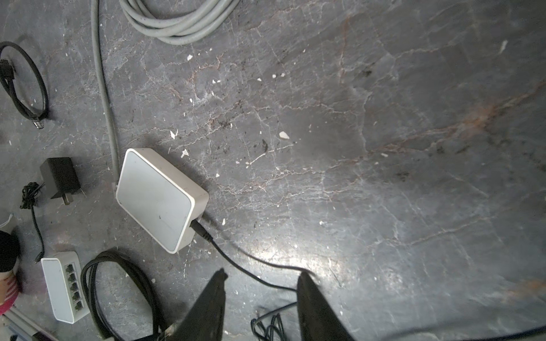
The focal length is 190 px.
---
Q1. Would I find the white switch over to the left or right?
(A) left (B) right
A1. A

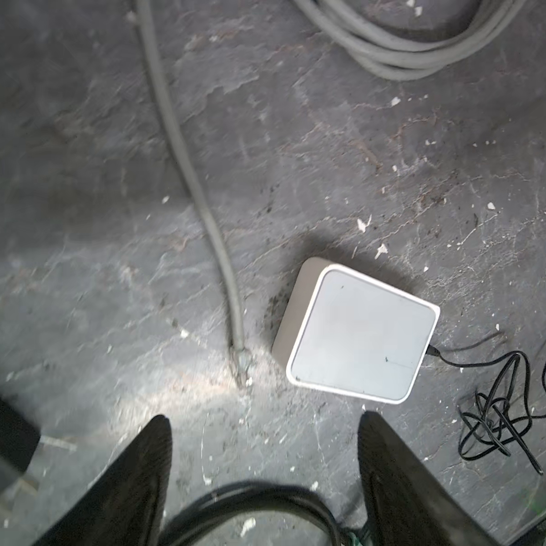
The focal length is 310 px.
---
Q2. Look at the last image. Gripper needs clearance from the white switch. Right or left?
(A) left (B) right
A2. A

